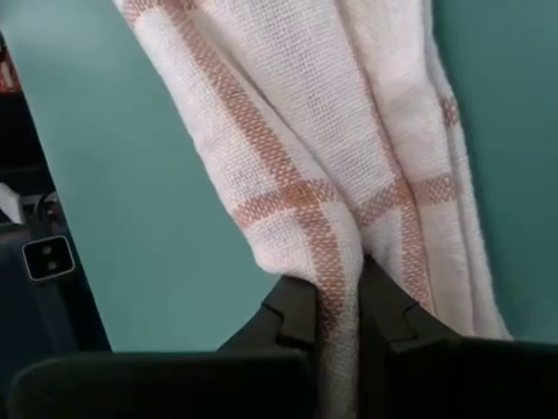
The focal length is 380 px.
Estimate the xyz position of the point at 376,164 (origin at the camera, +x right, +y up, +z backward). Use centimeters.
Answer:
(2.4, 1.1, -9.2)

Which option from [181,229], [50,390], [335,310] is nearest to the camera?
[50,390]

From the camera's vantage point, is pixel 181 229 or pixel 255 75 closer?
pixel 255 75

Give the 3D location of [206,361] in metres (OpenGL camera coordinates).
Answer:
(-0.007, -0.014, -0.034)

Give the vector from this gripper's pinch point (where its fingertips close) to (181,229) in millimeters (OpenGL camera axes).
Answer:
(-60, 9, -81)

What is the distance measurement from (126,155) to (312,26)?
16.3cm

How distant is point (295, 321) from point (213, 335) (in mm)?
142

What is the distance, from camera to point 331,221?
8.6 centimetres

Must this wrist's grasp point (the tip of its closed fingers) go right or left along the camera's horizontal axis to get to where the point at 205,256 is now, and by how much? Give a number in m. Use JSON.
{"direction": "left", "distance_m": 0.047}

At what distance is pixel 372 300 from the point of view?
7.7 centimetres

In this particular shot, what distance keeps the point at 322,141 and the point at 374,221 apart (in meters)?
0.024

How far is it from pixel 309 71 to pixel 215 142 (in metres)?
0.028

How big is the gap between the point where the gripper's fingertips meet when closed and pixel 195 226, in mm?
89

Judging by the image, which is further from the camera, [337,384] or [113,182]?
[113,182]

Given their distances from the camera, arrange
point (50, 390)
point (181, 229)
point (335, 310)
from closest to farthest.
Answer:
point (50, 390) → point (335, 310) → point (181, 229)

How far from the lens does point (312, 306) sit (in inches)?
2.87

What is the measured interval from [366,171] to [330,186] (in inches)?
0.41

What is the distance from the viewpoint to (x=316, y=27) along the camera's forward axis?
87mm

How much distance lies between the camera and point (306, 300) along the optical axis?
77 mm

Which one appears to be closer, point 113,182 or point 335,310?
point 335,310

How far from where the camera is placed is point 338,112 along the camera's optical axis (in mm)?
89

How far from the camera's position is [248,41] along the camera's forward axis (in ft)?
0.308

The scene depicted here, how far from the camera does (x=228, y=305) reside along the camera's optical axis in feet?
0.589

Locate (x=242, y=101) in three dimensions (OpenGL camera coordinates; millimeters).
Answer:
(-9, 27, -93)

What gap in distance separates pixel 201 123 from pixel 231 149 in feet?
0.036

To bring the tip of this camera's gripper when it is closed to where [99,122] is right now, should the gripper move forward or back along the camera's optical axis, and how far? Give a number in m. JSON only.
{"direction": "forward", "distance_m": 0.129}

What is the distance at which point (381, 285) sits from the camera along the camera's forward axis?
3.31 inches
